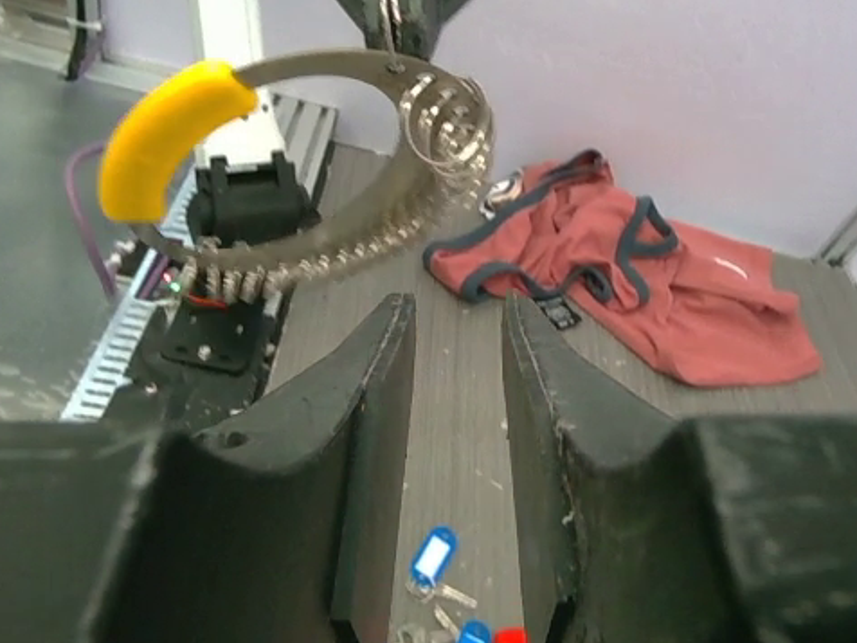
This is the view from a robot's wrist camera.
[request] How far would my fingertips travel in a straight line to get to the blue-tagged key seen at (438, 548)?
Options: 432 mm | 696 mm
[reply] 432 mm
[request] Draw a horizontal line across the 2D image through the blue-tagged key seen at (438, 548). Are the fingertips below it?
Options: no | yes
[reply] no
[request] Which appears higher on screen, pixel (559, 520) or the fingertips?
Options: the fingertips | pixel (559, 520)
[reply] the fingertips
